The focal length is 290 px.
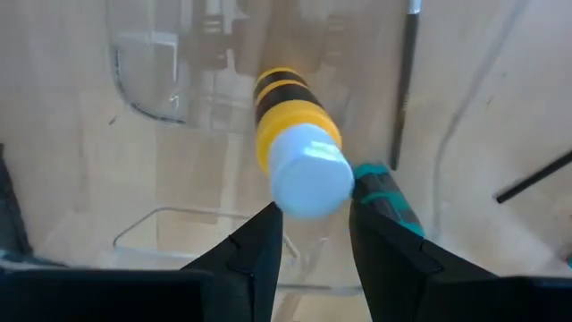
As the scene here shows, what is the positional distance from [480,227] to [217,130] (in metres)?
0.242

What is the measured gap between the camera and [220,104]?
182 millimetres

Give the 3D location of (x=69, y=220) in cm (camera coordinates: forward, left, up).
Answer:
(22.3, 17.1, -4.4)

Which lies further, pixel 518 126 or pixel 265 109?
pixel 518 126

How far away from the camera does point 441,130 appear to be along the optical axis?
0.664 ft

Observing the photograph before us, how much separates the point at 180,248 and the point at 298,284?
0.388ft

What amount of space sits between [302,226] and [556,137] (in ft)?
0.662

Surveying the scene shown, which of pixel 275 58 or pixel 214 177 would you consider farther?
pixel 214 177

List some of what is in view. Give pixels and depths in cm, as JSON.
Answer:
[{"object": "yellow bottle", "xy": [295, 148], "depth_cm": 8.7}]

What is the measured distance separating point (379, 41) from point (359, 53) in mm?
13

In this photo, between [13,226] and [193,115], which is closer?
[193,115]

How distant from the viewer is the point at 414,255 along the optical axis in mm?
66

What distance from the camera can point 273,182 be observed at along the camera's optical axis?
87 millimetres

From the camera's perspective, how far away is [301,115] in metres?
0.101

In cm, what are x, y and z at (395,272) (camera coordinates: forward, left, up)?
(6.9, -2.6, -2.6)

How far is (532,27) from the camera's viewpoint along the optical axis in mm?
169

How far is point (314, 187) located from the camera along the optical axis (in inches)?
3.43

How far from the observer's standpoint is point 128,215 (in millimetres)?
224
